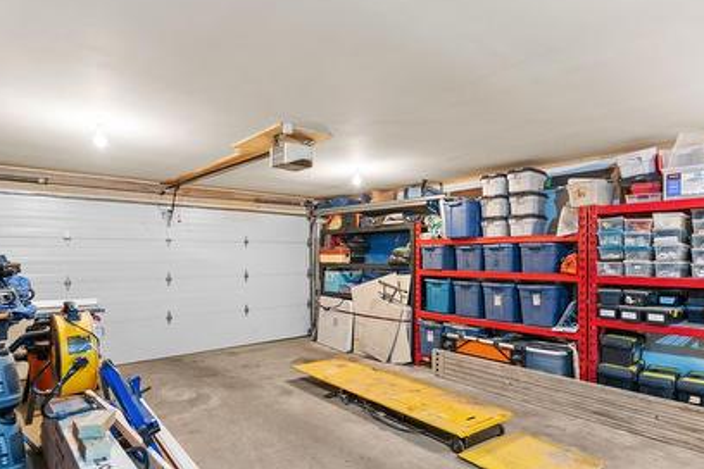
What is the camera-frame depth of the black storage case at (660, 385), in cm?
352.7
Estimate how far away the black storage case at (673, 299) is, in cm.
363.5
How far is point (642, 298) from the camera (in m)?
3.70
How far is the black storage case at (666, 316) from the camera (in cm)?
353.4
